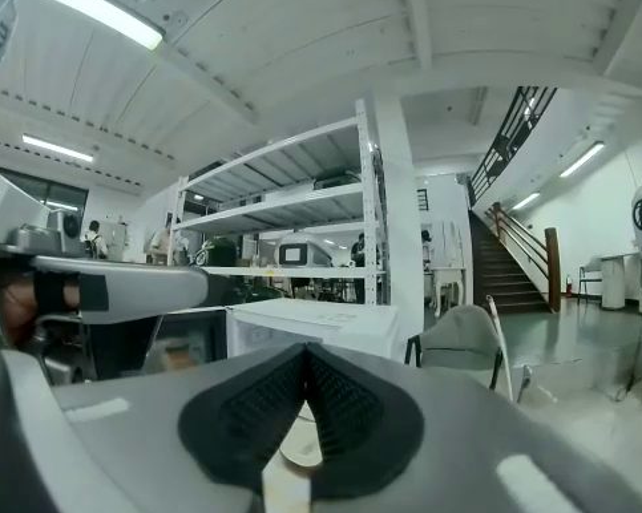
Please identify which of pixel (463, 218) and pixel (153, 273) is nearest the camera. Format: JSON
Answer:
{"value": "pixel (153, 273)"}
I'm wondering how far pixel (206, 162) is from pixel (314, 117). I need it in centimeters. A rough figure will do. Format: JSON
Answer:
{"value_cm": 184}
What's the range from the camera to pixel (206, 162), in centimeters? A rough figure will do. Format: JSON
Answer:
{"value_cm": 261}
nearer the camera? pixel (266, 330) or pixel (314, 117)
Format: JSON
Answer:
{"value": "pixel (266, 330)"}
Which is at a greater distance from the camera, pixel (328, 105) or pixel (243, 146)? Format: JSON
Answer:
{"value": "pixel (243, 146)"}
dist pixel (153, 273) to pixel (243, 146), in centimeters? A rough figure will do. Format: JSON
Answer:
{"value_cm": 277}
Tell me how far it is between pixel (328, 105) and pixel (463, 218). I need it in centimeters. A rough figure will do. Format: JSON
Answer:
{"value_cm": 256}
